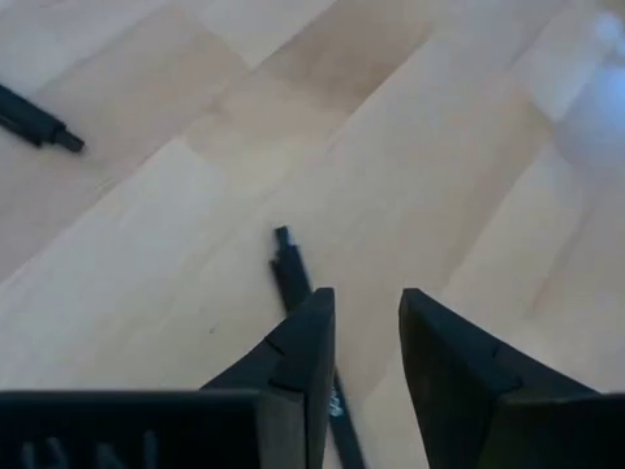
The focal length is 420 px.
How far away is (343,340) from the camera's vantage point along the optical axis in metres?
0.189

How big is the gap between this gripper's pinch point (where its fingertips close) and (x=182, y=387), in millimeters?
96

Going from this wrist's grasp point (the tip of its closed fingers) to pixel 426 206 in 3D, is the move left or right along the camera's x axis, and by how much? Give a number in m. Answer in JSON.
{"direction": "right", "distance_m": 0.045}

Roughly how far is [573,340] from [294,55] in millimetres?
215

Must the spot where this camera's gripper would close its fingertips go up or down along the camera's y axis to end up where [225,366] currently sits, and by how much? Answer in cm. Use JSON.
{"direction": "down", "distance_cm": 3.4}

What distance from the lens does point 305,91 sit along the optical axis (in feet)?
0.683

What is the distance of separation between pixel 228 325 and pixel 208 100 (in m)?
0.100

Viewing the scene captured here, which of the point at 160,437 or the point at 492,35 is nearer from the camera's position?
the point at 160,437

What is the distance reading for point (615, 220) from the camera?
25.5cm

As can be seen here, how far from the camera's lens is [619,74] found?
28.4 centimetres

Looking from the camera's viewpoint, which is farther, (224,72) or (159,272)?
(224,72)

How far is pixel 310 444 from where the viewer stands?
2.77 inches

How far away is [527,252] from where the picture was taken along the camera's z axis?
0.230m

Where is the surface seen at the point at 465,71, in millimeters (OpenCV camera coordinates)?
(89, -95, 242)

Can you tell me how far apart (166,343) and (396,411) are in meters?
0.106

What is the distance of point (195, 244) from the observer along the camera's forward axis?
17.9 centimetres

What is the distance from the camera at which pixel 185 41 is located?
19.5cm

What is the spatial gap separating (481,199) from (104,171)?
0.185 m

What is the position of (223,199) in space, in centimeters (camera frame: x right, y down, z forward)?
(-3.9, -1.5, 18.6)

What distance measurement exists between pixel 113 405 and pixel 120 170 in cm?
15.9

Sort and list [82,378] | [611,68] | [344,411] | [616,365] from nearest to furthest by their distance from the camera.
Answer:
[82,378] → [344,411] → [616,365] → [611,68]

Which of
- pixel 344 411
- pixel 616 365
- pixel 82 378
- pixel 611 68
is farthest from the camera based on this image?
pixel 611 68

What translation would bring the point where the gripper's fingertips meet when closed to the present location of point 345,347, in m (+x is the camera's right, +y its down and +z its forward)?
(0.001, 0.031, 0.080)

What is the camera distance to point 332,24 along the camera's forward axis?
0.221m

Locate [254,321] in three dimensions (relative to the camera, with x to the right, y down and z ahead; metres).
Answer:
(-0.024, 0.037, 0.180)

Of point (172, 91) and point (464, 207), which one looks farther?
point (464, 207)
